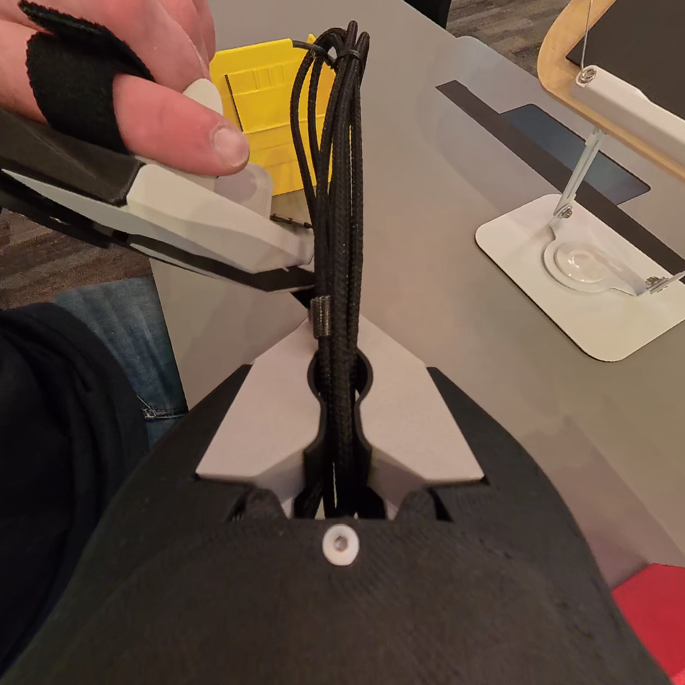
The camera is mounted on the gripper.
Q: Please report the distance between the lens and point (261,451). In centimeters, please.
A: approximately 6.9 centimeters
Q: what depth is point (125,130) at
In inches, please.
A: approximately 3.4 inches
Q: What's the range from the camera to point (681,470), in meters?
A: approximately 0.285 meters
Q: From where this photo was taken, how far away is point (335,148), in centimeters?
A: approximately 10.1 centimeters
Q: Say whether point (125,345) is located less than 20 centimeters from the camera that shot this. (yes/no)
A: no
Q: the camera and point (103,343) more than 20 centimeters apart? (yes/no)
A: yes
